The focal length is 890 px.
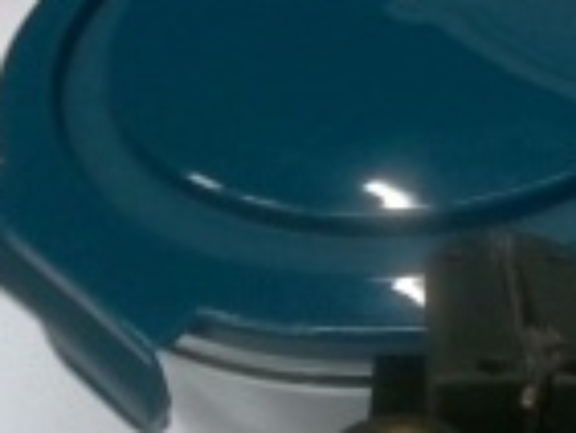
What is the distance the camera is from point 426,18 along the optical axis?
0.158 metres

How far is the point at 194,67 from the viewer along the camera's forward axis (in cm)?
15.9

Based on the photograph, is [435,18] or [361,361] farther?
[435,18]

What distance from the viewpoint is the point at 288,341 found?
101 mm

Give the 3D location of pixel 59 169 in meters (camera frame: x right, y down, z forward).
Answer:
(-0.033, -0.007, 0.137)

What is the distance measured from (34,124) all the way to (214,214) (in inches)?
1.63

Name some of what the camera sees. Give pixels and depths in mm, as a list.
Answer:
- lid (406, 46): 151 mm

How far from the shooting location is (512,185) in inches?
4.46

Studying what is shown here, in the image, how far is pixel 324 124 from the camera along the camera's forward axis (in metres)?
0.135

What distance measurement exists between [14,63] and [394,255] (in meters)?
0.091

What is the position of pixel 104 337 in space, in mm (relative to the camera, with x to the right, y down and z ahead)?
(-22, 15, 111)

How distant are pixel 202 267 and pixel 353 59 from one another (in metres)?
0.054

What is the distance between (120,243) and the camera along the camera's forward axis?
0.121 m

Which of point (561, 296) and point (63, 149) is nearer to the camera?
point (561, 296)

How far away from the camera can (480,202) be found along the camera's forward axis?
0.369 feet

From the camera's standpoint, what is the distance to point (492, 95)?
13.3cm

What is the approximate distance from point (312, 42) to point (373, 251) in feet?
0.192

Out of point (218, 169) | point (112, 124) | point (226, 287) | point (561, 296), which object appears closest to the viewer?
point (561, 296)
